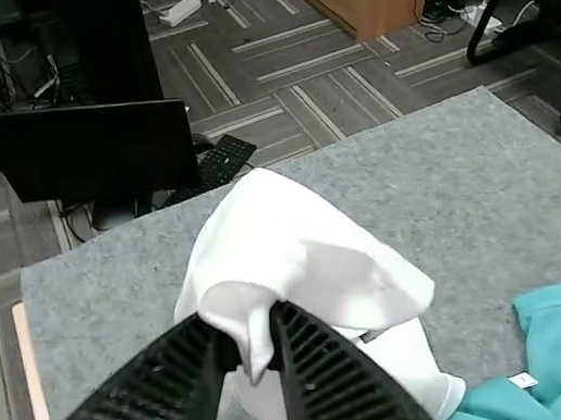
range to the point at column 490, row 307: 42.6 cm
the point at column 212, row 127/the grey table @ column 461, row 184 closer to camera: the grey table @ column 461, row 184
closer to viewer the point at column 545, row 37 vs the point at column 541, row 227: the point at column 541, row 227
nearer the camera, the point at column 558, row 361 or the point at column 317, row 163: the point at column 558, row 361
the point at column 292, row 24 depth from viewpoint: 205.7 cm
the point at column 212, row 127 ↔ the grey table @ column 461, row 184 distance: 129.9 cm
